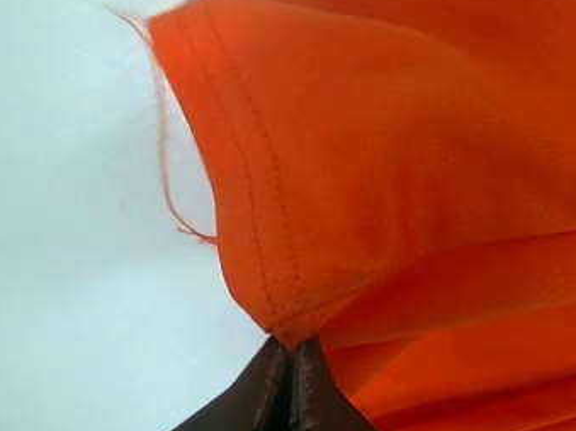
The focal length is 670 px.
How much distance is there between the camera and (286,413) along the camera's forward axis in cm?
10.0

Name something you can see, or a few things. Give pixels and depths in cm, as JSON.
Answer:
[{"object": "stitched hem", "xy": [269, 260], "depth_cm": 15.1}]

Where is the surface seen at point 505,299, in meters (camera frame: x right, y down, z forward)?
(0.054, 0.021, 0.164)

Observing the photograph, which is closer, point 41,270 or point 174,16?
point 174,16

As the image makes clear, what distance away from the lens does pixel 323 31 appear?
15.8 cm

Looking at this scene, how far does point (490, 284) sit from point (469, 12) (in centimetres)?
6.5

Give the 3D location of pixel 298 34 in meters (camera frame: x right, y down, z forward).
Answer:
(0.003, -0.042, 0.159)

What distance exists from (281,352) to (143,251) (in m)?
0.10

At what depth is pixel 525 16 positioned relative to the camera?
0.509 feet

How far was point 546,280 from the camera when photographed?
163 mm

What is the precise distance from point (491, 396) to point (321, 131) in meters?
0.10

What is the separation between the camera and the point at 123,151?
0.20 metres

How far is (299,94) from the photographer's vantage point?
15.8 centimetres

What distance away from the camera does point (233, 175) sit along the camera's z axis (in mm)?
161

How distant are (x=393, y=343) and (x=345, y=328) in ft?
0.07

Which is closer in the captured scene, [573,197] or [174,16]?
[573,197]

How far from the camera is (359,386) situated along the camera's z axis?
181 millimetres

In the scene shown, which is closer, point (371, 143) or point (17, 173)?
point (371, 143)
